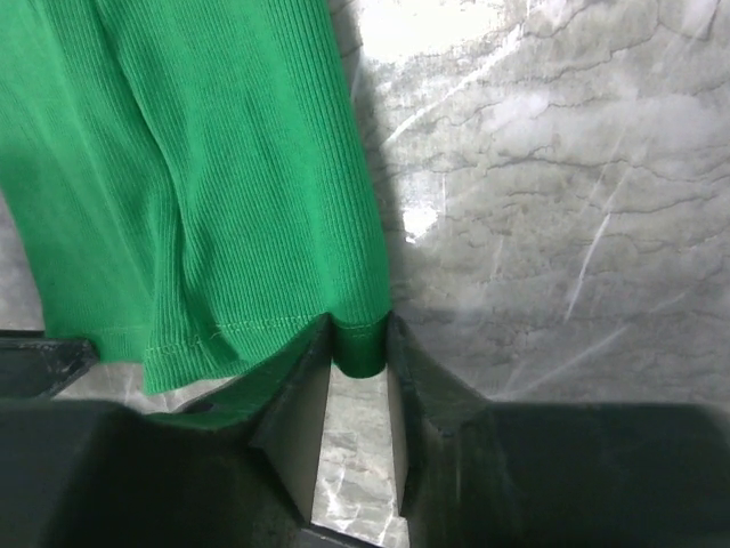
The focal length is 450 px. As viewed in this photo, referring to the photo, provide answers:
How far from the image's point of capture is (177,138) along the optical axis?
150 millimetres

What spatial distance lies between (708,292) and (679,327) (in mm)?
11

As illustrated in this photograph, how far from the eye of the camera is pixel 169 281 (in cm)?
15.8

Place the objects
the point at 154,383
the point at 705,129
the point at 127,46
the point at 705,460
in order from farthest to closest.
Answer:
the point at 154,383 → the point at 127,46 → the point at 705,129 → the point at 705,460

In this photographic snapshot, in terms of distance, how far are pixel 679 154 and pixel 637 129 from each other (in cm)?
1.1

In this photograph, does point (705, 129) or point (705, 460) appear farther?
point (705, 129)

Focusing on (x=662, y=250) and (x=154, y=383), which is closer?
(x=662, y=250)

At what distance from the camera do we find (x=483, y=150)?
0.12 m

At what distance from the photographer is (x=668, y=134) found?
10.0 centimetres

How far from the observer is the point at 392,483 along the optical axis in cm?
17.8

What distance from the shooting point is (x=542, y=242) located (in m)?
0.12

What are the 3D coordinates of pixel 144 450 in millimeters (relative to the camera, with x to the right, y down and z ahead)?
(-20, 15, 38)

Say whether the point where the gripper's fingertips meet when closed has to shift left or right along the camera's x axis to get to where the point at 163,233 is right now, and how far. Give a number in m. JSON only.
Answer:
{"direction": "left", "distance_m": 0.069}

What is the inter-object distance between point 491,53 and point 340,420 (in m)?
0.14

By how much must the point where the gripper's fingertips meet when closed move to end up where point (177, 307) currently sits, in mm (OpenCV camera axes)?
(-64, -6, 9)

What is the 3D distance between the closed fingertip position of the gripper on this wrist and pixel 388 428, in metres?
0.05

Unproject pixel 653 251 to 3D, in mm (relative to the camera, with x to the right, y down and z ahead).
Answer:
(69, -5, 110)

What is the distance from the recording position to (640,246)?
0.364 feet

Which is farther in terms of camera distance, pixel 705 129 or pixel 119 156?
pixel 119 156

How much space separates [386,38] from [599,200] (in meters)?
0.07

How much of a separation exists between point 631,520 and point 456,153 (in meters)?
0.10

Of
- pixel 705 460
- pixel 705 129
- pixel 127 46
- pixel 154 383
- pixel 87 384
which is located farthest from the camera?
pixel 87 384

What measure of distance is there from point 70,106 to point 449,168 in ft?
0.47

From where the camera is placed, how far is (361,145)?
129mm

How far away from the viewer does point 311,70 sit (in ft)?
0.39

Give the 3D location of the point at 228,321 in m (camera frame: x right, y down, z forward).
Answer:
(-0.053, 0.018, 0.162)

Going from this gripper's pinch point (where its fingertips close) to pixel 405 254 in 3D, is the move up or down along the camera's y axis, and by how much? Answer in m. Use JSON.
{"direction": "up", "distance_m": 0.024}
